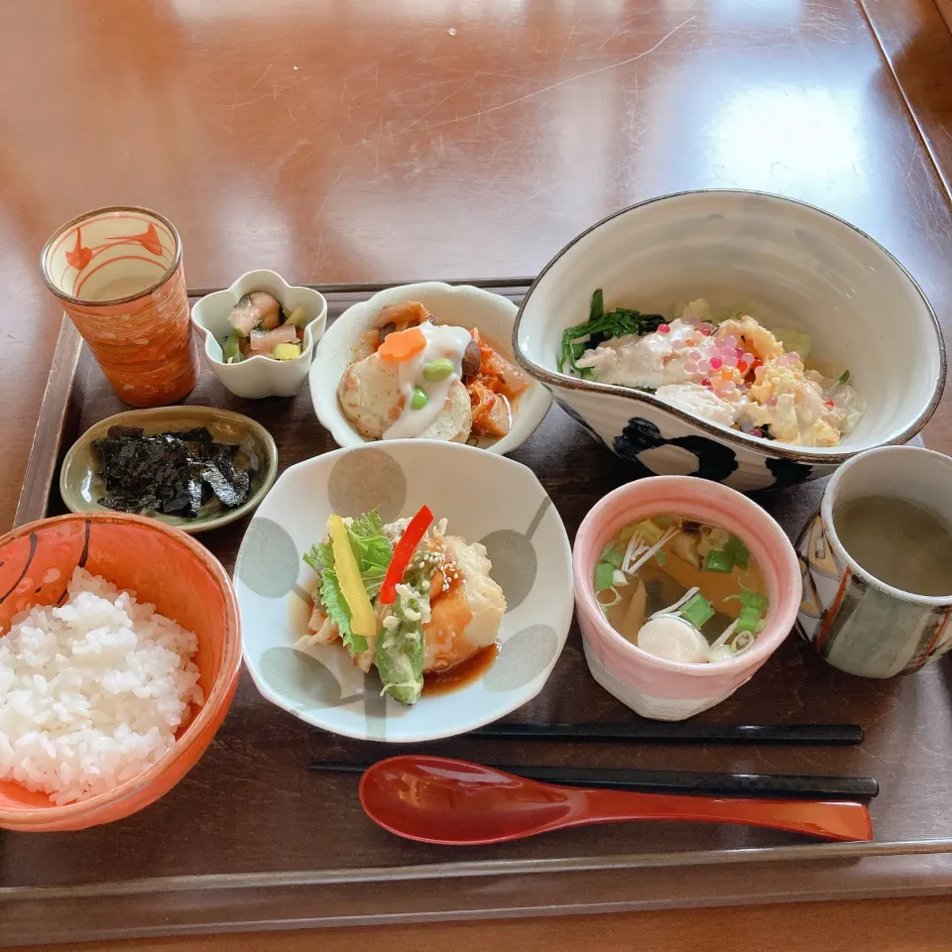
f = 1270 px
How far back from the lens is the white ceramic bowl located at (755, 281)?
62.4 cm

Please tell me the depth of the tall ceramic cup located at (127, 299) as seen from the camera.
56.7 cm

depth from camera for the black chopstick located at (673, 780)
50.1 cm

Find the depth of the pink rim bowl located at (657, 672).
47.7 cm

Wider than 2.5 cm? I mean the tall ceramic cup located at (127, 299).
Yes

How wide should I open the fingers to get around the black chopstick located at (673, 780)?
0.8 cm

